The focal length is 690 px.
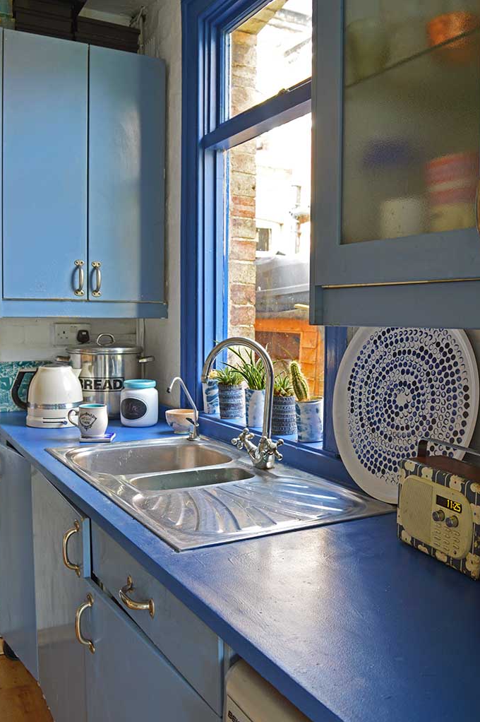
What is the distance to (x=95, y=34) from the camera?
2628 millimetres

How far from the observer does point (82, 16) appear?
9.32ft

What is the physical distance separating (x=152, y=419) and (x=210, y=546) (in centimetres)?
132

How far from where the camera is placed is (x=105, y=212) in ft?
8.46

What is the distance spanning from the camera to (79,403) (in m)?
2.51

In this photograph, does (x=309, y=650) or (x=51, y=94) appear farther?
(x=51, y=94)

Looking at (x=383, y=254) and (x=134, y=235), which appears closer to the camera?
(x=383, y=254)

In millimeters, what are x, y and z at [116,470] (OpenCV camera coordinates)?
(-384, 340, 2131)

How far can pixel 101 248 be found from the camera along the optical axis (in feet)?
8.46

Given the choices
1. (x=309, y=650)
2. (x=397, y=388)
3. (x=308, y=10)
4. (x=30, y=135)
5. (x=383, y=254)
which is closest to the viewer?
(x=309, y=650)

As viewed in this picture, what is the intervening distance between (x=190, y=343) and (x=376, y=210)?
5.00ft

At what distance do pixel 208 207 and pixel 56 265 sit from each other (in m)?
0.59

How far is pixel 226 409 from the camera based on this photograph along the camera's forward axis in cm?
227

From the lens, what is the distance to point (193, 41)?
2471mm

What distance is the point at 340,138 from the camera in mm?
1150

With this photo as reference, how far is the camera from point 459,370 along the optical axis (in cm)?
133

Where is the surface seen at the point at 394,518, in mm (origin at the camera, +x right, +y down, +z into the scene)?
(316, 320, 1393)

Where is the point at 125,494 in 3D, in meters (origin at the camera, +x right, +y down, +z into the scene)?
(-0.27, 0.31, 1.61)

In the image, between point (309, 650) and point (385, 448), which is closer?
point (309, 650)

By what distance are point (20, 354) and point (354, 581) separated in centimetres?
210

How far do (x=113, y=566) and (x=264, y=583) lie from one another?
495 mm

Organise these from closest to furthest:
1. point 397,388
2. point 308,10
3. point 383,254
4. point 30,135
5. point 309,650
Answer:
1. point 309,650
2. point 383,254
3. point 397,388
4. point 308,10
5. point 30,135

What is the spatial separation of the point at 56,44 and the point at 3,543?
70.4 inches
